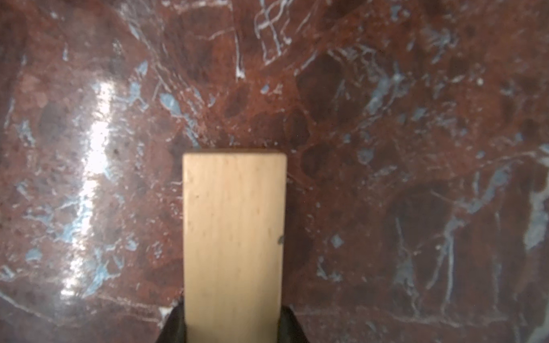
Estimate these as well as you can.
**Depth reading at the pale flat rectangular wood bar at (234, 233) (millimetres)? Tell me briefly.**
77 mm.

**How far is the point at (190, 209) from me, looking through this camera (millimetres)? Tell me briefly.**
It's 73 mm away.

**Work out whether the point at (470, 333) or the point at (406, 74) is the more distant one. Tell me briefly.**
the point at (470, 333)

